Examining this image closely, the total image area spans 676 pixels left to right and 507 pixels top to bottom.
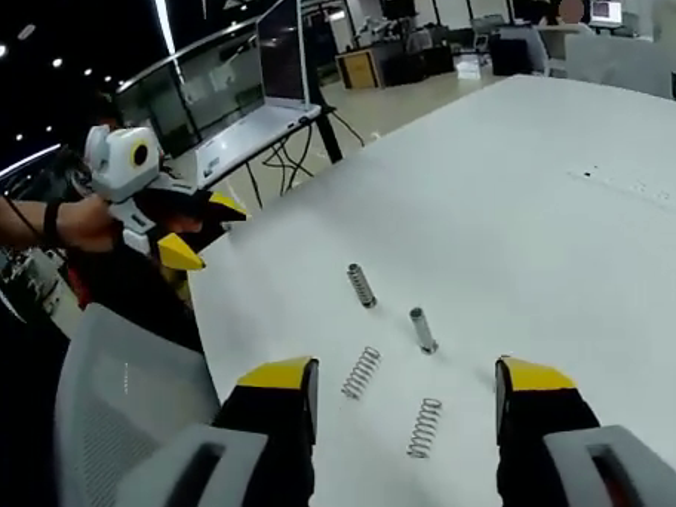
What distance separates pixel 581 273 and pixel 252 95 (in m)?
6.083

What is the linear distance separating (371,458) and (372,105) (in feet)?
13.736

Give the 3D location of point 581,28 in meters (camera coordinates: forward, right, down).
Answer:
(1.203, 1.555, -1.515)

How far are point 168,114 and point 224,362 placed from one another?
6.209m

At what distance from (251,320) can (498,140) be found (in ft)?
1.787

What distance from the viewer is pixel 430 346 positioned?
27.0 centimetres

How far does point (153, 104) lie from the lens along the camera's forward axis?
186.91 inches

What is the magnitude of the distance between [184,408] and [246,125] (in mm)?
615

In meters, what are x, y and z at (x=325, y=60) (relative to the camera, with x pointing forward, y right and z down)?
(5.140, -0.391, -3.614)

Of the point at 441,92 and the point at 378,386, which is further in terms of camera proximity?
the point at 441,92

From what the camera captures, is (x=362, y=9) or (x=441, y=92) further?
(x=362, y=9)

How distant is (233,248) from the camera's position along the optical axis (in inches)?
22.46

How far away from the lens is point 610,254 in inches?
9.94

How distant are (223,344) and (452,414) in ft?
0.971

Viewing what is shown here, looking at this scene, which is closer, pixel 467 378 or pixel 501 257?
pixel 467 378

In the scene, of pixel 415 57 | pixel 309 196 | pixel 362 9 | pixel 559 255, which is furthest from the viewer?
pixel 362 9

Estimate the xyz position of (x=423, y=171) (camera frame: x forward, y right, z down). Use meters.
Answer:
(0.531, 0.150, -0.147)

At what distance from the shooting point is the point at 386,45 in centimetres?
419.1

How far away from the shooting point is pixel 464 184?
1.501ft

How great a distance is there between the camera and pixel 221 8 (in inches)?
162.20

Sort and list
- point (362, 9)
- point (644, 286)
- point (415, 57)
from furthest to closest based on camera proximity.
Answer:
point (362, 9)
point (415, 57)
point (644, 286)

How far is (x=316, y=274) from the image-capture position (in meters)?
0.424

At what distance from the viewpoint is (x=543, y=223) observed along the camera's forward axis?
1.085 ft
